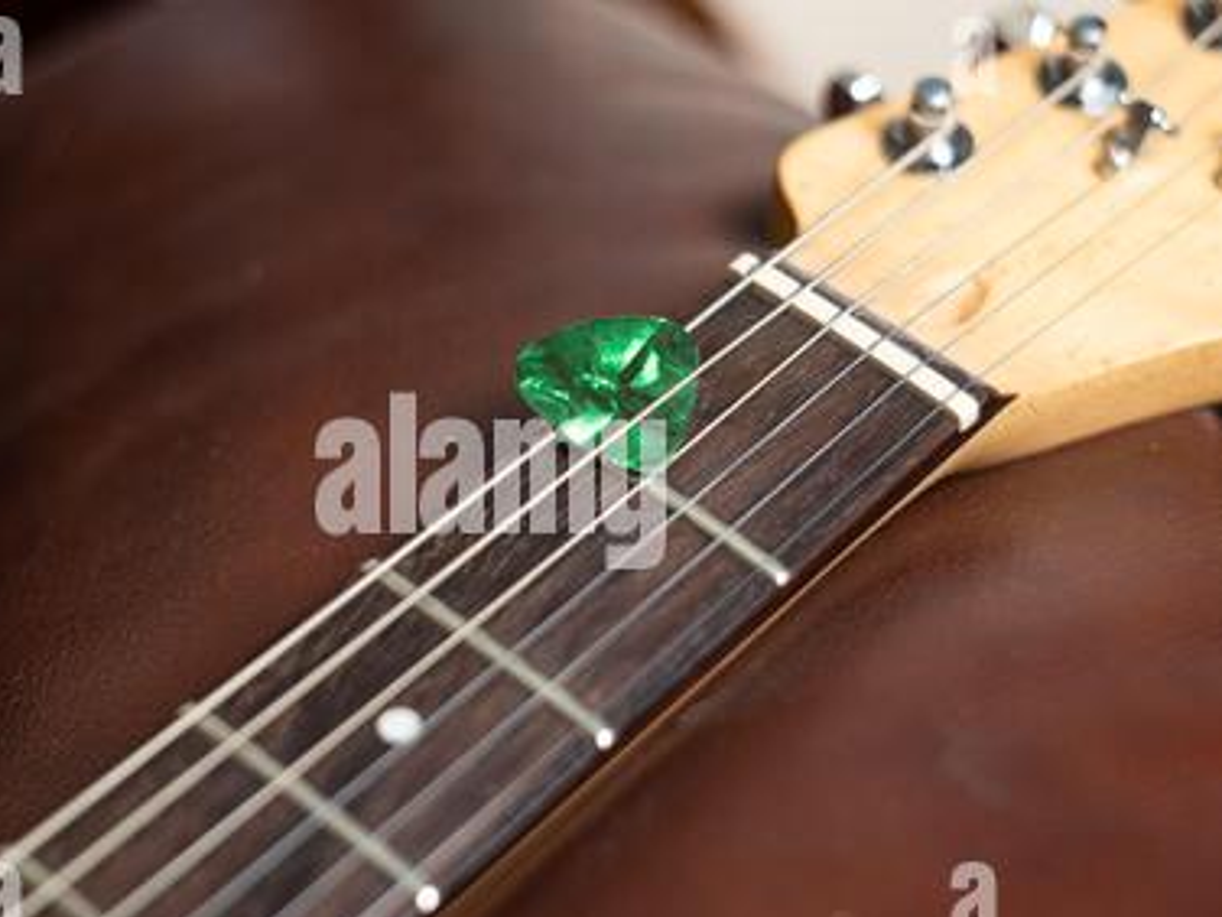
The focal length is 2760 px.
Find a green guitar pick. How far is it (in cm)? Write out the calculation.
Location: (612, 385)
Opposite edges: (518, 369), (693, 398)
Size in the image = sqrt((693 - 518)^2 + (398 - 369)^2) = 177 px
Real size ≈ 2.6 cm
Distance = focal length * real size / size in the image = 2760 * 2.6 / 177 = 40.5 cm
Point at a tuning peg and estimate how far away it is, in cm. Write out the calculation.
Location: (1077, 60)
Opposite edges: (1074, 21), (1100, 115)
Size in the image = sqrt((1100 - 1074)^2 + (115 - 21)^2) = 98 px
Real size ≈ 1.5 cm
Distance = focal length * real size / size in the image = 2760 * 1.5 / 98 = 42.2 cm
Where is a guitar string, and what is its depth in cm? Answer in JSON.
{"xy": [287, 642], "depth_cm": 37.3}
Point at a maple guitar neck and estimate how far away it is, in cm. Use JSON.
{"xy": [466, 687], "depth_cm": 36.5}
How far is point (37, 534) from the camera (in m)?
0.42
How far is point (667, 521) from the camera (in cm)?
38.1
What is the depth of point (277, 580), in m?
0.40
